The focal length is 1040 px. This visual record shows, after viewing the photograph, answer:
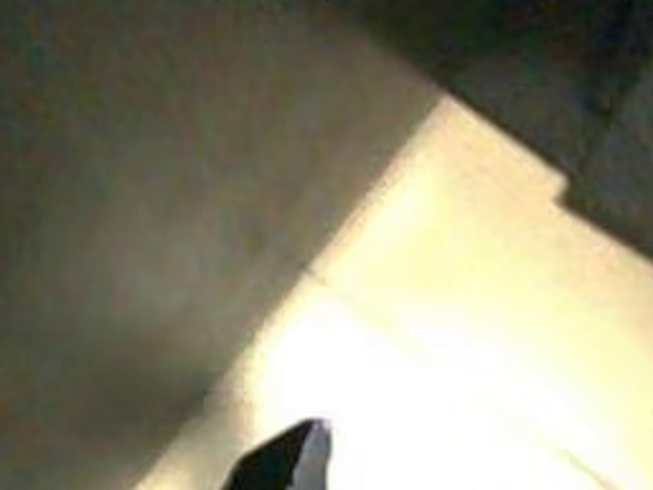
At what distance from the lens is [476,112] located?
0.720 meters

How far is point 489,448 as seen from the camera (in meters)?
0.666

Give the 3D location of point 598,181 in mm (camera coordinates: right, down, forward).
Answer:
(186, -43, 700)

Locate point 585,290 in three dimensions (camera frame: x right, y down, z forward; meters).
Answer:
(0.178, 0.032, 0.699)

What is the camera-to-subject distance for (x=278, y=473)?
9.4 centimetres

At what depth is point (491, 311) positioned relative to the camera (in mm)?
693

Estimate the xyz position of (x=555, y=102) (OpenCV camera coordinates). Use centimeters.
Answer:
(15.8, -9.7, 71.2)

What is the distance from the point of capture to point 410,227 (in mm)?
708

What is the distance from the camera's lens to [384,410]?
67.3 cm

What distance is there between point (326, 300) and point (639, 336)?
214 mm

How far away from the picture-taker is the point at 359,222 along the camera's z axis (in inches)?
27.85

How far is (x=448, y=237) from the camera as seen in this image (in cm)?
70.7

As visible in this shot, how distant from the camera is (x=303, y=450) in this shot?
0.325 feet
